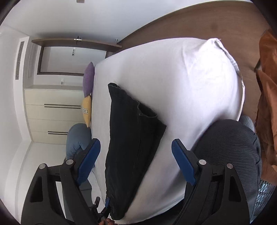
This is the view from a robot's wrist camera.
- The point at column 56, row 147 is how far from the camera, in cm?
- roughly 264.8 centimeters
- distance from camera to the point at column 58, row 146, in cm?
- roughly 270.5 centimeters
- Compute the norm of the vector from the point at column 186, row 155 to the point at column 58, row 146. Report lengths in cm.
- roughly 375.8 centimeters
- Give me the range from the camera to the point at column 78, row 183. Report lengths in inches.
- roughly 2.3 inches
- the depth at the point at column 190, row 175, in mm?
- roughly 68 millimeters
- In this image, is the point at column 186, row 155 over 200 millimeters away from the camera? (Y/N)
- N
